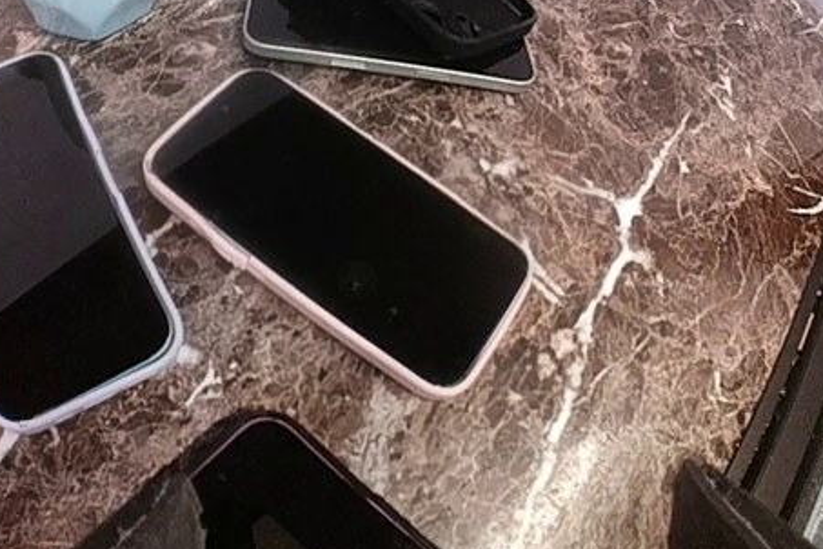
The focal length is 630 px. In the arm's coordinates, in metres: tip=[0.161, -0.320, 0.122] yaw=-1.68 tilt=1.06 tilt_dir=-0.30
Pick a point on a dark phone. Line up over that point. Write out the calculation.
Dark phone: at (311, 15)
Spot straight below the gripper: (336, 536)
Error right in the picture: about -0.027 m
Error up in the picture: about 0.226 m
Picture right, in the arm's axes = (cos(yaw), sin(yaw)) = (cos(-1.68), sin(-1.68)) = (-0.109, -0.994)
Picture up, in the arm's axes = (-sin(yaw), cos(yaw)) = (0.994, -0.109)
Move = error right * picture right + error up * picture up = -0.027 * (-0.109, -0.994) + 0.226 * (0.994, -0.109) = (0.228, 0.002) m
Target = tip + move = (0.161, -0.320) + (0.228, 0.002) = (0.389, -0.318) m
Distance to move = sqrt(0.228^2 + 0.002^2) = 0.228 m
Already lined up (within 0.02 m)? 0.228 >= 0.02, so no
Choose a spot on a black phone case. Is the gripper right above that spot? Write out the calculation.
Black phone case: at (456, 6)
Spot straight below the gripper: (336, 536)
Error right in the picture: about 0.045 m
Error up in the picture: about 0.247 m
Picture right, in the arm's axes = (cos(yaw), sin(yaw)) = (cos(-1.68), sin(-1.68)) = (-0.109, -0.994)
Picture up, in the arm's axes = (-sin(yaw), cos(yaw)) = (0.994, -0.109)
Move = error right * picture right + error up * picture up = 0.045 * (-0.109, -0.994) + 0.247 * (0.994, -0.109) = (0.241, -0.072) m
Target = tip + move = (0.161, -0.320) + (0.241, -0.072) = (0.402, -0.392) m
Distance to move = sqrt(0.241^2 + (-0.072)^2) = 0.252 m
Lined up (within 0.02 m)? 0.252 >= 0.02, so no
